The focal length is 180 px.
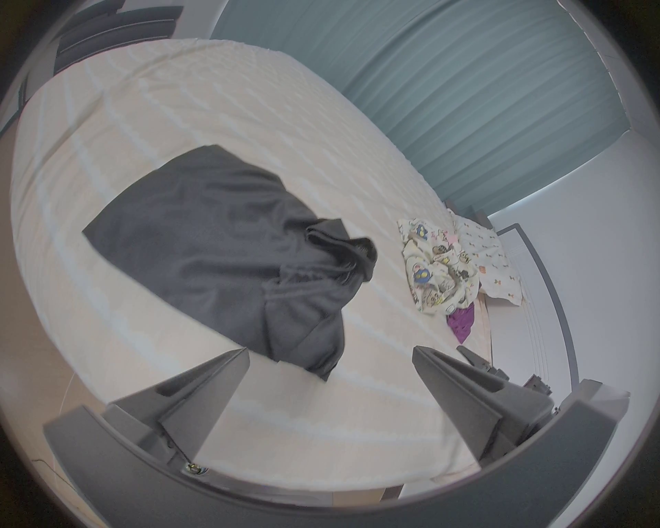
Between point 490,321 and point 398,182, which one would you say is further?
point 490,321

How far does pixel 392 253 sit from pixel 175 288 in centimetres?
37.7

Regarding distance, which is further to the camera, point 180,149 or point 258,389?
point 180,149

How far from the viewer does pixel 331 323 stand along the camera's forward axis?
21.1cm

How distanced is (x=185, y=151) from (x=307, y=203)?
0.200 m

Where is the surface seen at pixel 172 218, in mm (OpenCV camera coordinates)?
(-158, -46, 141)

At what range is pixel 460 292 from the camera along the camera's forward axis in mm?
350

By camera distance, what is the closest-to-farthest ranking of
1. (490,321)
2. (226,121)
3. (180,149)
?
(180,149) → (226,121) → (490,321)

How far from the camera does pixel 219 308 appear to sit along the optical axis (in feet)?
0.481

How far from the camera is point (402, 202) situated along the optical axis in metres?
0.552

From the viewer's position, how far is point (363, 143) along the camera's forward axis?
578 mm

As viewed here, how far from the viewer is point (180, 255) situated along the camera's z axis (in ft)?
0.452

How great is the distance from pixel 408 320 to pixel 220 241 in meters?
0.344

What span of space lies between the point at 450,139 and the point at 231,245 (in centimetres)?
162.2

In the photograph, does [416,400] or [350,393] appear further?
[416,400]

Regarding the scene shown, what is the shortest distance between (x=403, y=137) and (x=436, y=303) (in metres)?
1.401

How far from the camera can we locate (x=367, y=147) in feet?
1.911

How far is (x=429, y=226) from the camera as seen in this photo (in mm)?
456

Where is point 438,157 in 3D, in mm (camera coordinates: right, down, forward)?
(867, -857, 1160)

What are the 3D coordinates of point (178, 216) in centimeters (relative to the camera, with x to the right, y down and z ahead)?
(-15.5, -4.9, 14.6)

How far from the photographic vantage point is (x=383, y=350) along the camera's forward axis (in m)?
0.260

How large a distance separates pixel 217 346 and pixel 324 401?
131 millimetres

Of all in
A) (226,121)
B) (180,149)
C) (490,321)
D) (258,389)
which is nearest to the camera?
(258,389)
